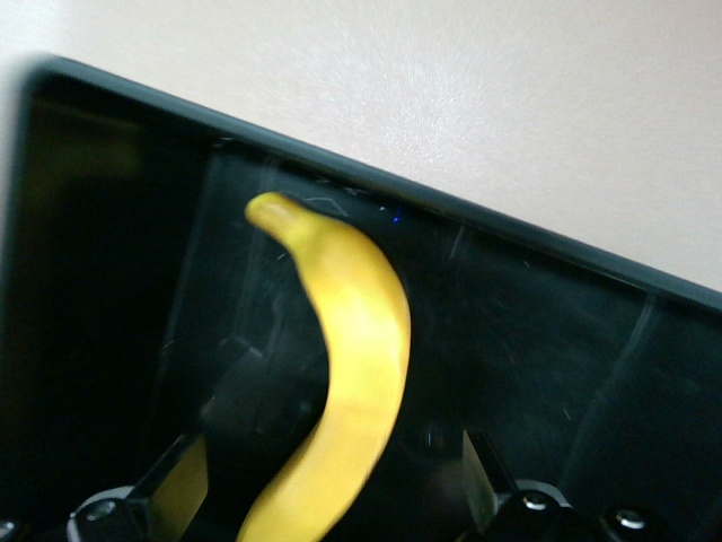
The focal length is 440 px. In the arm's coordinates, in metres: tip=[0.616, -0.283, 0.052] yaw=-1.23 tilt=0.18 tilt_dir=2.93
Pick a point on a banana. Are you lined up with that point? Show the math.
Banana: pixel (355, 340)
Spot straight below the gripper: (343, 417)
Gap right in the image ≈ 0.006 m
Gap up in the image ≈ 0.034 m
Image right, in the arm's axes = (cos(yaw), sin(yaw)) = (cos(-1.23), sin(-1.23)) = (0.334, -0.942)
Image up, in the arm's axes = (-sin(yaw), cos(yaw)) = (0.942, 0.334)
Move = gap right × image right + gap up × image up = 0.006 × (0.334, -0.942) + 0.034 × (0.942, 0.334) = (0.034, 0.006) m
Target = tip + move = (0.616, -0.283) + (0.034, 0.006) = (0.650, -0.277) m
Length of the move = √(0.034² + 0.006²) = 0.035 m
Lined up (within 0.02 m)? 0.035 ≥ 0.02, so no
